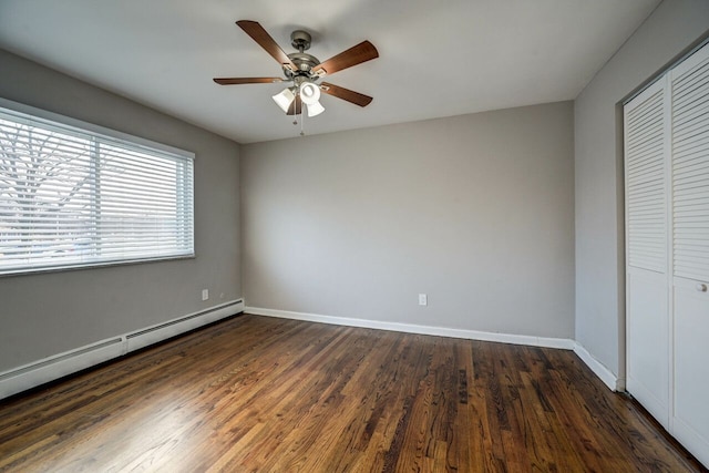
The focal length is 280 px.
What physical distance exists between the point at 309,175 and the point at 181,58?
189cm

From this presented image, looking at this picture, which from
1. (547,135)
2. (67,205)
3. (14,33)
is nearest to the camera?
(14,33)

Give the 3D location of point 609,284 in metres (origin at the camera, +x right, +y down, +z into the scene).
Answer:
(1.95, 0.36, 2.17)

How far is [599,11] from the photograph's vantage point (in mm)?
1657

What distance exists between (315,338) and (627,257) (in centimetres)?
285

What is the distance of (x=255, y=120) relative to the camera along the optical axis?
3.25 metres

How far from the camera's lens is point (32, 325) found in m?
2.14

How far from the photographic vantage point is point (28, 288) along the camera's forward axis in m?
2.12

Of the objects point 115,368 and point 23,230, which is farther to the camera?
point 115,368

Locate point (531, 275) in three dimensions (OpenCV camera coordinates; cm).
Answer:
(183, 40, 293)

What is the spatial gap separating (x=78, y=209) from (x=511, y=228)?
404 centimetres

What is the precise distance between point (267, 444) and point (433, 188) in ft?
9.03

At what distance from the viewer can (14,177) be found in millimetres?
2066

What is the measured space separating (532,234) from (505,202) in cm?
42

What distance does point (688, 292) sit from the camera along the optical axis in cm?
151

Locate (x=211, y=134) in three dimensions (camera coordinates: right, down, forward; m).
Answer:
(-1.86, -1.32, 3.67)

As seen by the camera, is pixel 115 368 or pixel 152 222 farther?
pixel 152 222

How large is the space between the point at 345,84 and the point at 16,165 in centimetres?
255

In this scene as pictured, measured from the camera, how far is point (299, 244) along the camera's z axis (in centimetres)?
386

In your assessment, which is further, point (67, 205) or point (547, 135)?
point (547, 135)

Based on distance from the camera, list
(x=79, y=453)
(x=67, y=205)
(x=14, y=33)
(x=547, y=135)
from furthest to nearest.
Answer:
(x=547, y=135)
(x=67, y=205)
(x=14, y=33)
(x=79, y=453)

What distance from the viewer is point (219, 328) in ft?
11.6

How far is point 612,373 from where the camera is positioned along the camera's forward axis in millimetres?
2123
